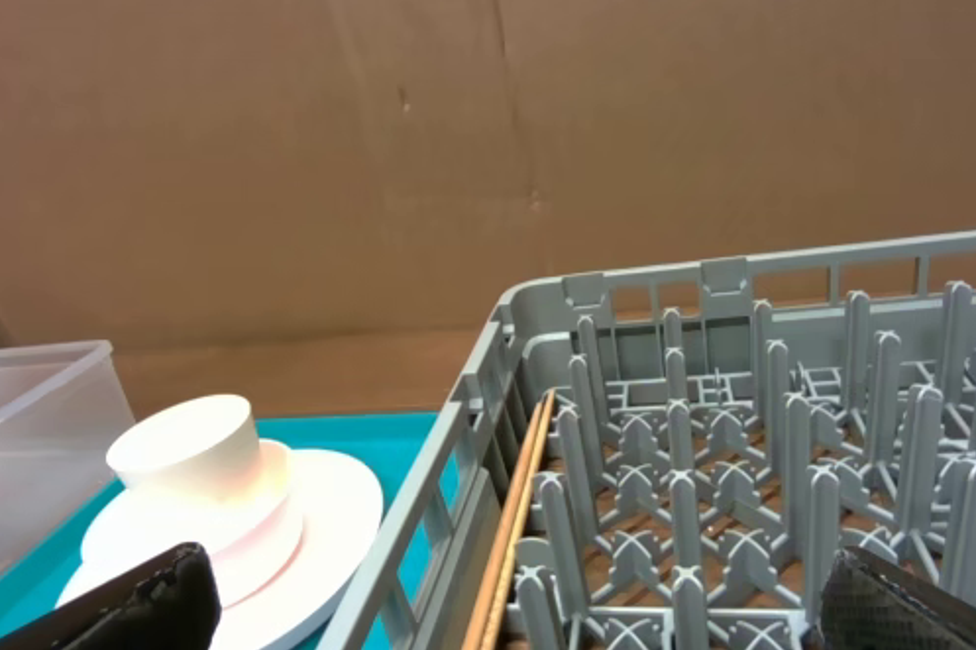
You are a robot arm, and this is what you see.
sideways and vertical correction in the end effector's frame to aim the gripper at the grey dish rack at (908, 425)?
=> Right by 17.5 cm; down by 8.0 cm.
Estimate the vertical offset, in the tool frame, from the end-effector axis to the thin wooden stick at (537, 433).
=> Down by 15.8 cm.
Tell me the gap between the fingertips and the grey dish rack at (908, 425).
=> 25.9 cm.
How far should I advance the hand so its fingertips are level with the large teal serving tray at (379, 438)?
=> 34.4 cm.
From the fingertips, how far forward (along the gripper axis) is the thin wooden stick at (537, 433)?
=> 29.0 cm.
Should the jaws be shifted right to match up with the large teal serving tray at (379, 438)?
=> No.
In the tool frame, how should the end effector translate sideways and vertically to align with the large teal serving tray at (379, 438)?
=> Left by 10.8 cm; down by 19.9 cm.
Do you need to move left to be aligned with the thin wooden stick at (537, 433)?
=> No.
